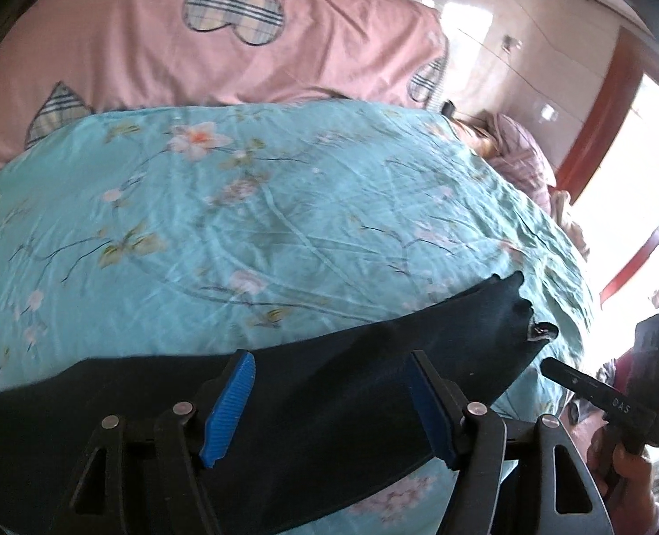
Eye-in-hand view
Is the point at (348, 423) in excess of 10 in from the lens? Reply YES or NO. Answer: NO
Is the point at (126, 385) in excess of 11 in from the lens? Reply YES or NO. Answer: NO
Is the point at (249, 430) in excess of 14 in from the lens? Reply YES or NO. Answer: NO
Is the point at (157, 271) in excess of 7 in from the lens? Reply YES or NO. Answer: YES
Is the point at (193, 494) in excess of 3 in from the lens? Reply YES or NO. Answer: NO
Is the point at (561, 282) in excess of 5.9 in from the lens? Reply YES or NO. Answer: YES
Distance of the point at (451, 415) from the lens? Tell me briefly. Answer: The camera is 2.7 in from the point at (451, 415).
